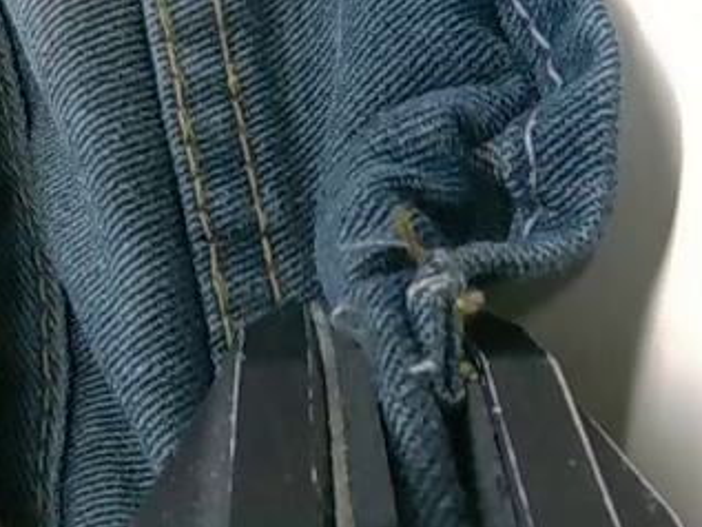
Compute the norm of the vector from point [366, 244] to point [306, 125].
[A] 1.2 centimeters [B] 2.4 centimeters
B
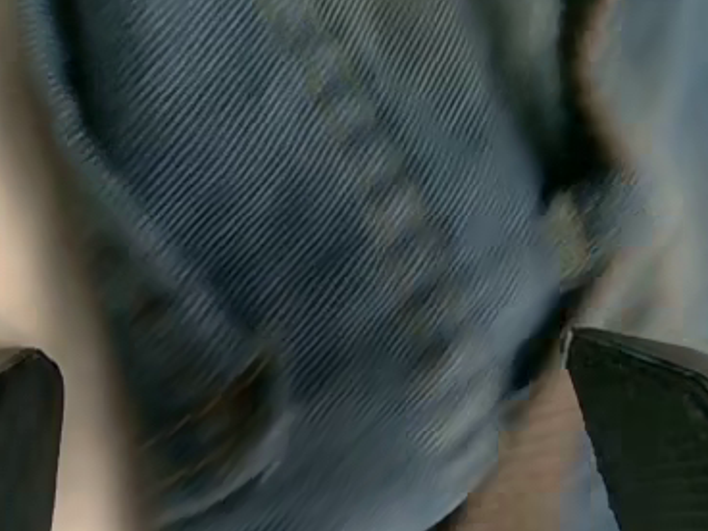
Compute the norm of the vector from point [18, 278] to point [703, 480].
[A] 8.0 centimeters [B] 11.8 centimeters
A
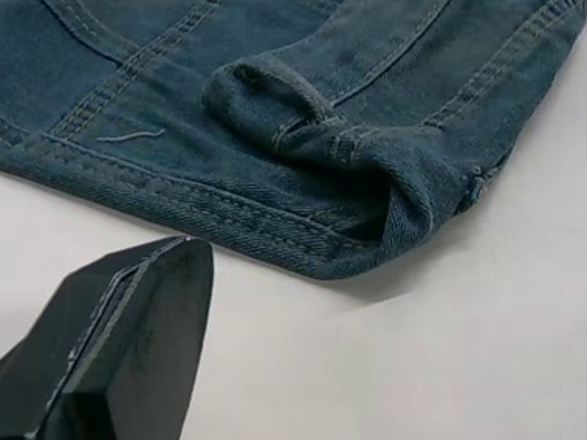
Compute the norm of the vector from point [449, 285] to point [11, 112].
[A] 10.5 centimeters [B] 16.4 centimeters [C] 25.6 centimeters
B
